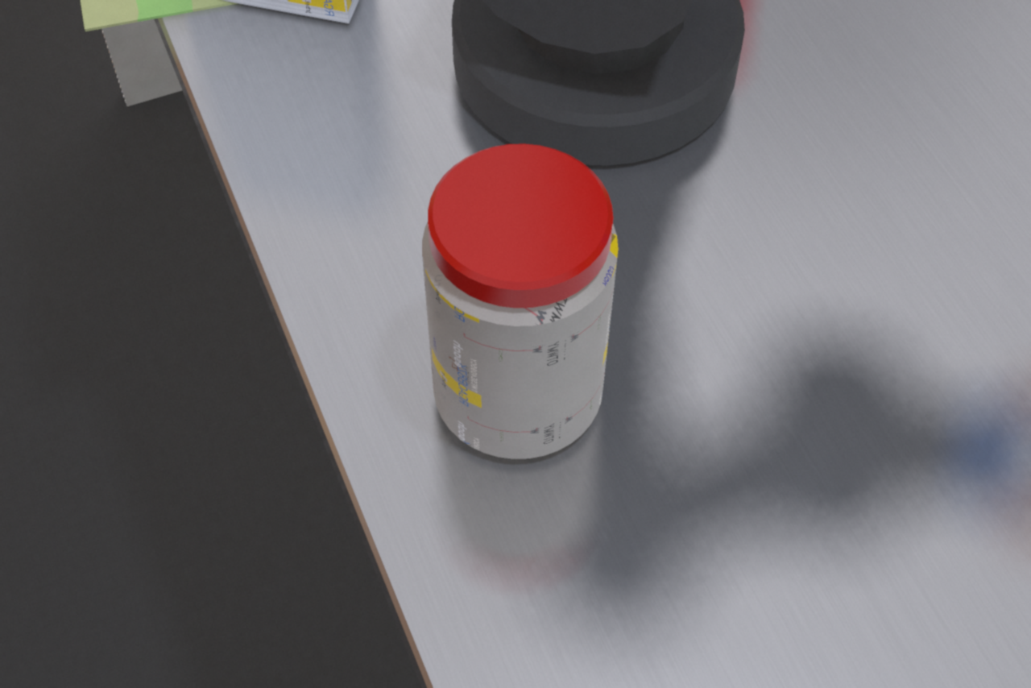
- Estimate the distance from the camera to the jar at 519,298.
- 19.5 in
- What's the camera depth reading for the spot at 905,69?
- 28.2 in
- If you measured from the camera, would the spot at 373,686 or the spot at 556,369 be closer?
- The spot at 556,369
- depth check: the spot at 703,437 beyond the spot at 530,261? Yes or no?
- Yes
- How far is the spot at 585,33 from me, looking through this camera?
- 24.4 in
